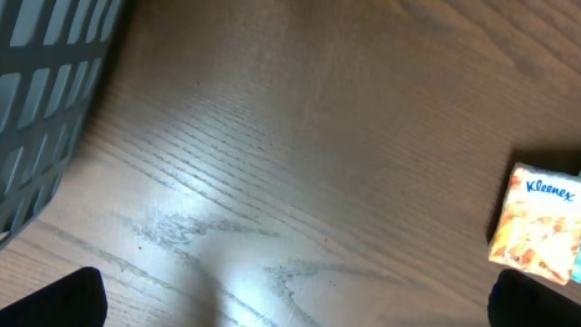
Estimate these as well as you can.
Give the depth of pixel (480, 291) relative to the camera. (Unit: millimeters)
The range from the camera to pixel (480, 291) is 332 mm.

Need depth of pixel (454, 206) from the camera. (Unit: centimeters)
The distance between the lens and pixel (454, 206) is 31 cm.

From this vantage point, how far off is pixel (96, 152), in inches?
In this image, the depth of pixel (96, 152) is roughly 12 in.

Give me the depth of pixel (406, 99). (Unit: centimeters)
The estimated depth of pixel (406, 99) from the camera is 29 cm.

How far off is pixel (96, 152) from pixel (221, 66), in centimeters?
As the crow flies, pixel (221, 66) to pixel (96, 152) is 11 cm.

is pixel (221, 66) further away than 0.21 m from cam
Yes.

